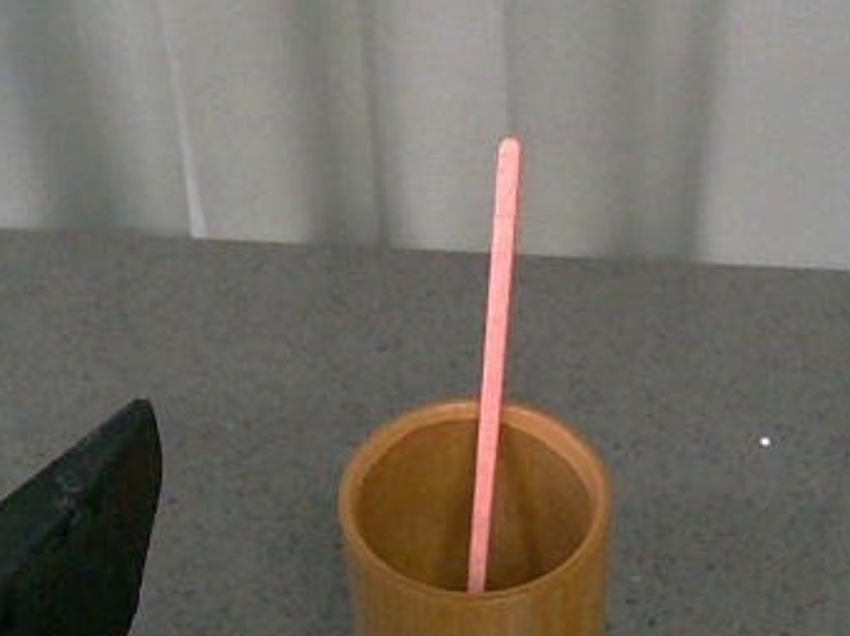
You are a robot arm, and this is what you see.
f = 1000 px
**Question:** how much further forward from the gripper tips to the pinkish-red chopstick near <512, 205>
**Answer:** Around 18.8 cm to go.

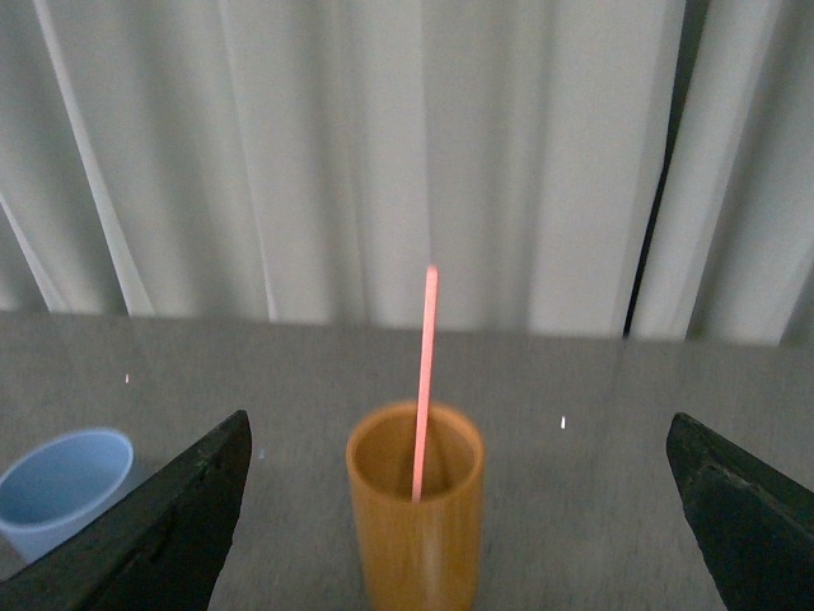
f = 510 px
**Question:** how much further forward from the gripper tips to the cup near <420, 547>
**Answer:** Around 9.8 cm to go.

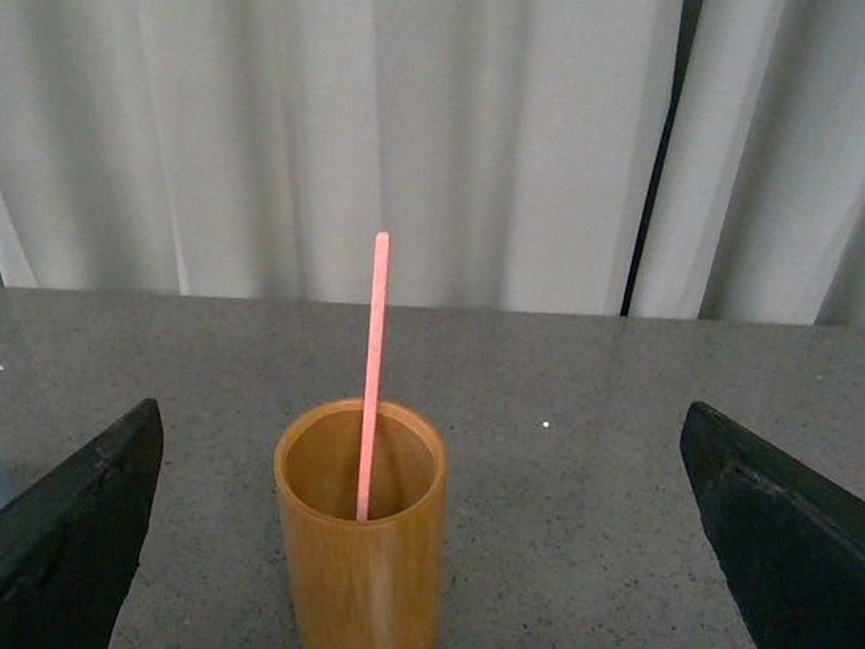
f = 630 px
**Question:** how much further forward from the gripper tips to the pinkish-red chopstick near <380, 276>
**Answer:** Around 18.5 cm to go.

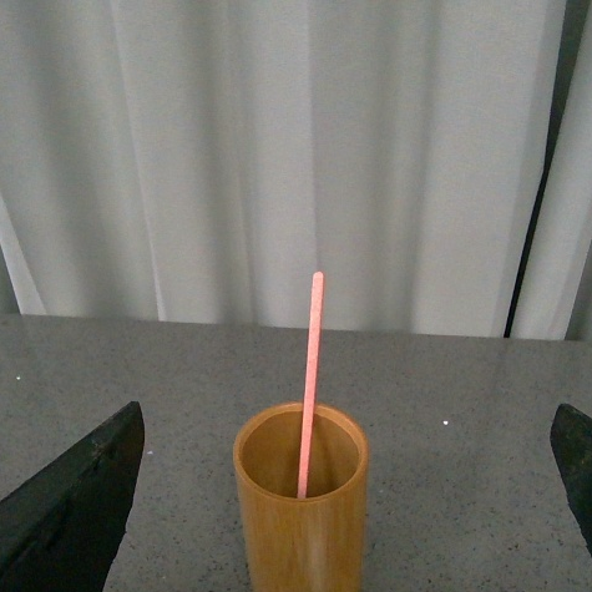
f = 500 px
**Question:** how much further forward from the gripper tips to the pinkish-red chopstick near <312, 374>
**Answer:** Around 17.5 cm to go.

